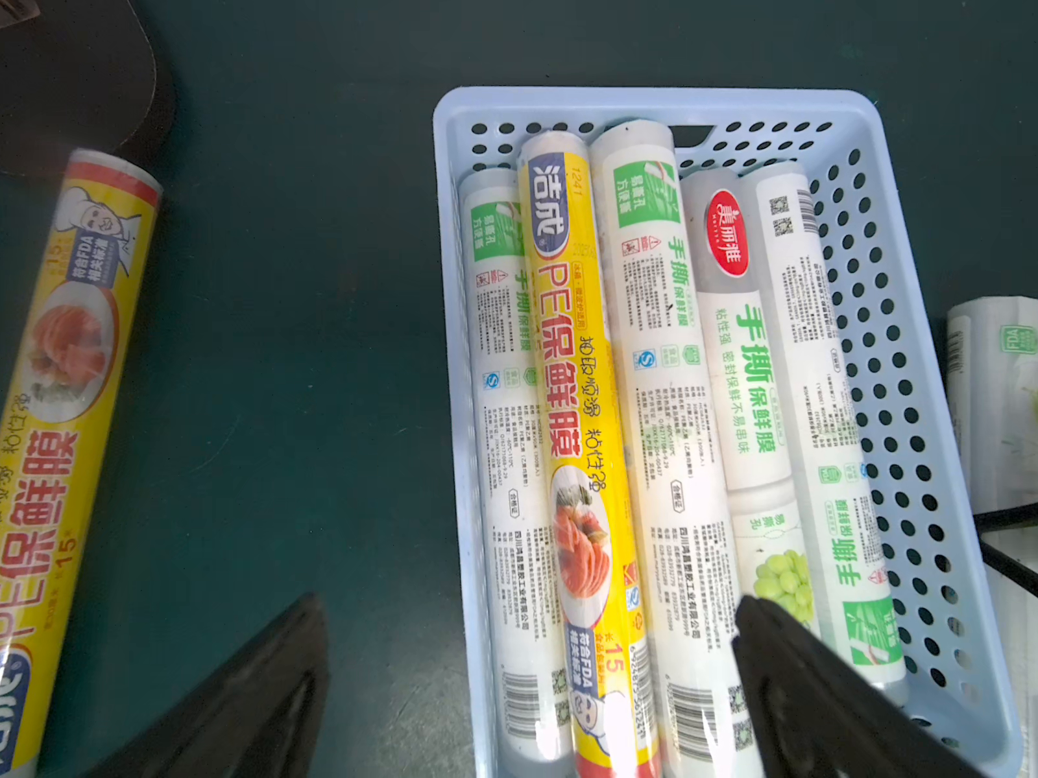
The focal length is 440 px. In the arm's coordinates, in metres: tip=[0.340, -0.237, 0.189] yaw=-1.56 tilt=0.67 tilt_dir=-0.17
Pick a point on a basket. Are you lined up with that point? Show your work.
Basket: pixel (736, 128)
Where the gripper would land if lowered vertically: (505, 536)
Error right in the image ≈ 0.130 m
Error up in the image ≈ 0.210 m
Image right, in the arm's axes = (cos(yaw), sin(yaw)) = (cos(-1.56), sin(-1.56)) = (0.011, -1.000)
Image up, in the arm's axes = (-sin(yaw), cos(yaw)) = (1.000, 0.011)
Move = error right × image right + error up × image up = 0.130 × (0.011, -1.000) + 0.210 × (1.000, 0.011) = (0.211, -0.128) m
Goal = tip + move = (0.340, -0.237) + (0.211, -0.128) = (0.551, -0.365) m
Length of the move = √(0.211² + (-0.128)²) = 0.247 m
Lined up (within 0.02 m)? 0.247 ≥ 0.02, so no
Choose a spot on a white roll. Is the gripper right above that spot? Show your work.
White roll: pixel (684, 536)
Where the gripper would land if lowered vertically: (505, 536)
Error right in the image ≈ 0.078 m
Error up in the image ≈ 0.003 m
Image right, in the arm's axes = (cos(yaw), sin(yaw)) = (cos(-1.56), sin(-1.56)) = (0.011, -1.000)
Image up, in the arm's axes = (-sin(yaw), cos(yaw)) = (1.000, 0.011)
Move = error right × image right + error up × image up = 0.078 × (0.011, -1.000) + 0.003 × (1.000, 0.011) = (0.004, -0.078) m
Goal = tip + move = (0.340, -0.237) + (0.004, -0.078) = (0.344, -0.315) m
Length of the move = √(0.004² + (-0.078)²) = 0.078 m
Lined up (within 0.02 m)? 0.078 ≥ 0.02, so no
